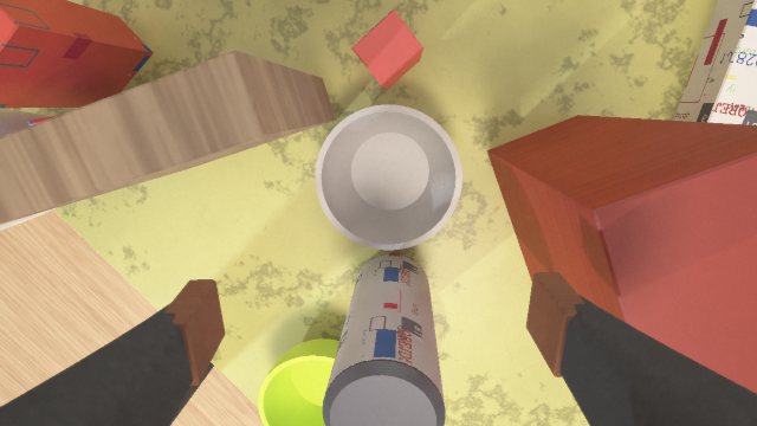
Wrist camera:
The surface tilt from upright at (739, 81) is 90 deg.
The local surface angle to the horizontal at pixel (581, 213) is 90 deg.
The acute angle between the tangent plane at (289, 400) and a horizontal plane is 64 deg.
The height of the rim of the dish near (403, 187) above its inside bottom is 1.3 inches.
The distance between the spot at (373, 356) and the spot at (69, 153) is 5.4 inches.
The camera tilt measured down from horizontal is 75 deg.
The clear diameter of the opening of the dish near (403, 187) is 3.2 inches.
